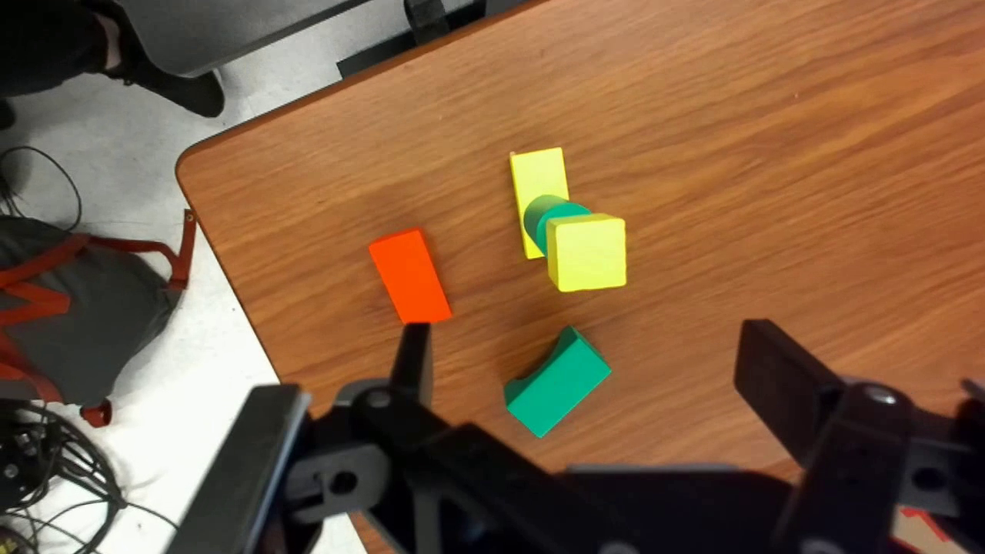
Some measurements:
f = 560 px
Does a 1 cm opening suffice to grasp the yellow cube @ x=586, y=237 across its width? no
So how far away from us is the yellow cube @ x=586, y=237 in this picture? 25.5 cm
